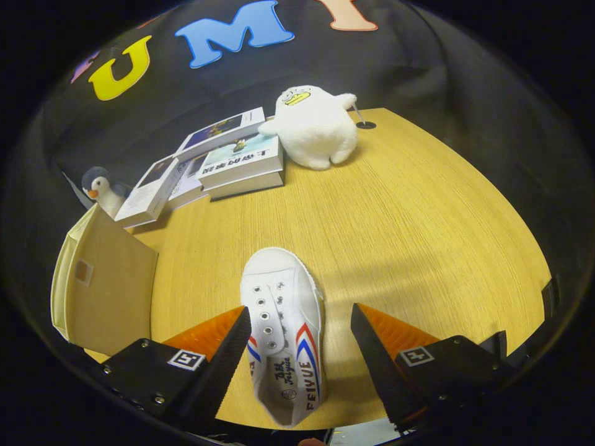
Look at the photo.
Compare the depth of point column 206, row 344 and point column 170, row 298; which is closer to the camera?
Point column 206, row 344
What's the distance to point column 183, row 136 from the camera position?
About 63.6 cm
Tell me which of point column 259, row 236 and point column 387, row 273 is more distant from the lens.
Point column 259, row 236
How far is it from point column 387, row 273 over to point column 170, row 298?
About 33.9 cm
